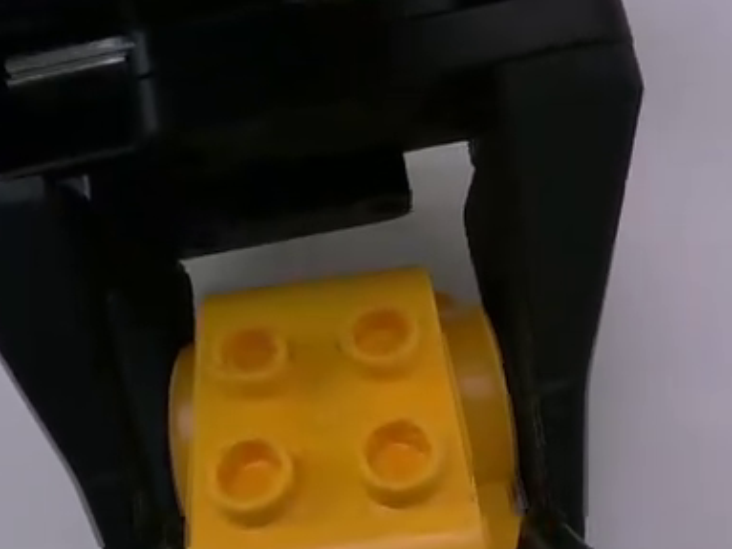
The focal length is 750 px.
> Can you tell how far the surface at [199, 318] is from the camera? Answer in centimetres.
About 11.2 cm from the camera.
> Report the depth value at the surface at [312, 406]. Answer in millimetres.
Depth: 102 mm.
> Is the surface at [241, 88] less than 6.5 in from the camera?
Yes.
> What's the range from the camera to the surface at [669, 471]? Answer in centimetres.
Close to 14.3 cm.
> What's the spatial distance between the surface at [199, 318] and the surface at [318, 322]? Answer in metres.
Roughly 0.018 m in a straight line.
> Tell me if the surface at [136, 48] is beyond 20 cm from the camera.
No.
